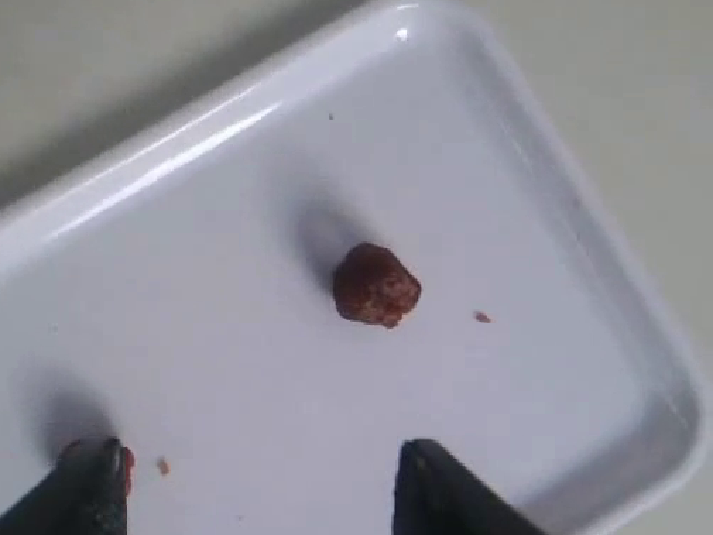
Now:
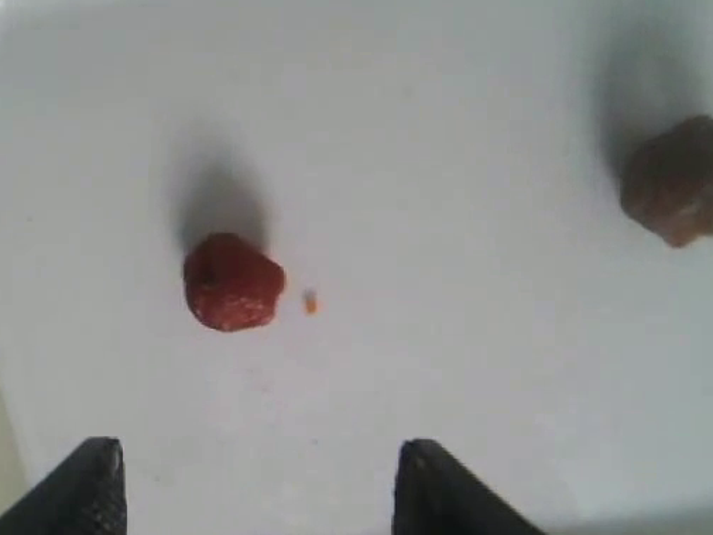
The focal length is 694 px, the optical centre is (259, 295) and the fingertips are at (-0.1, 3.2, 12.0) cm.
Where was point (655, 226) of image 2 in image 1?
[363, 319]
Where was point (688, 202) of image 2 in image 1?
[368, 298]
